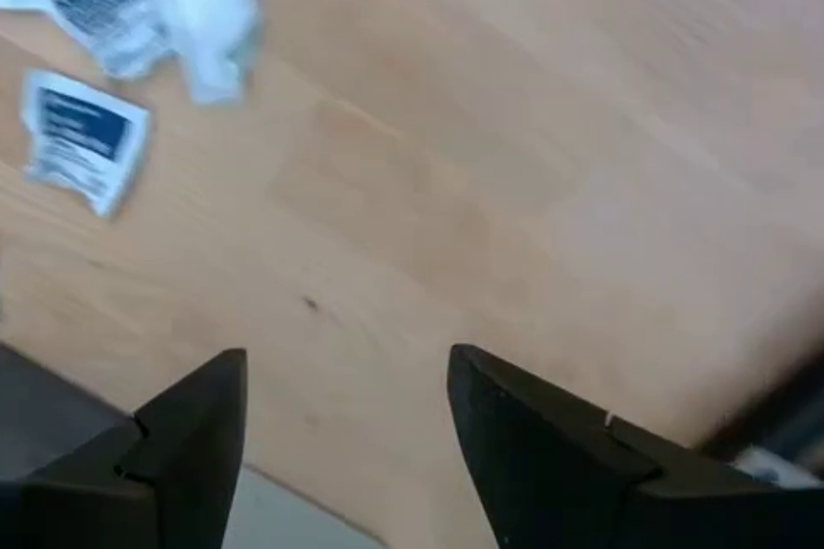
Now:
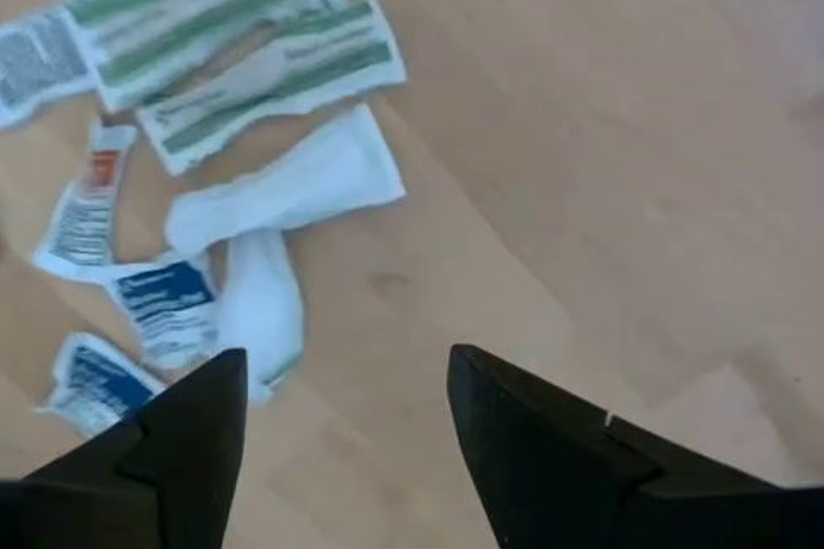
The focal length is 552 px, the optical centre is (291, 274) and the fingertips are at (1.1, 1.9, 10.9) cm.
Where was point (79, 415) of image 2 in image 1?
[68, 174]
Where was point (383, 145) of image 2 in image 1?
out of view
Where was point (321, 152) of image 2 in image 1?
out of view
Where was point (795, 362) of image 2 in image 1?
out of view
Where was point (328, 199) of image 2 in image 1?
out of view
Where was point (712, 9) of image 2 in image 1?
out of view
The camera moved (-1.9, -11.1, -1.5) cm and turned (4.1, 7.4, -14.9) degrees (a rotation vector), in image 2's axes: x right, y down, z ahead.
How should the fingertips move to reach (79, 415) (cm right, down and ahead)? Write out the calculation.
In image 1: (68, 174)
Lens distortion: small
Corrected for the turn = (68, 174) rotated by (-4.1, -7.4, 14.9) degrees = (15, 144)
Shift in y = 144 - 415 = -271 px
Pixels from centre = 144 - 274 = -130 px
Depth = (focal length · move down - pixels from centre · move ahead) / shift = (552 · (-11.1) - (-130) · (-1.5)) / (-271) = (-6127.2 - 195) / (-271) = -6322.2 / (-271) = 23.3 cm
Right of the camera = (x - centre x) · depth / focal length = (79 - 291) · 23.3 / 552 = -8.9 cm
Down from the camera = (y - centre y) · depth / focal length = (415 - 274) · 23.3 / 552 = 6.0 cm
From the fingertips = (right, down, depth) - fingertips = (-8.9, 6.0, 23.3) - (1.1, 1.9, 10.9) = (-10.0, 4.1, 12.4) cm
Would closing now pinch that exact spot? no
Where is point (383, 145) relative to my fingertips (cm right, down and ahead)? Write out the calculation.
In image 1: out of view, so can't triangulate
Depth by eye ≈ 18.4 cm
Right of the camera = (x - centre x) · depth / focal length = (383 - 291) · 18.4 / 552 = 3.1 cm
Down from the camera = (y - centre y) · depth / focal length = (145 - 274) · 18.4 / 552 = -4.3 cm
From the fingertips = (right, down, depth) - fingertips = (3.1, -4.3, 18.4) - (1.1, 1.9, 10.9) = (2.0, -6.2, 7.5) cm
Would closing now pinch that exact spot? no
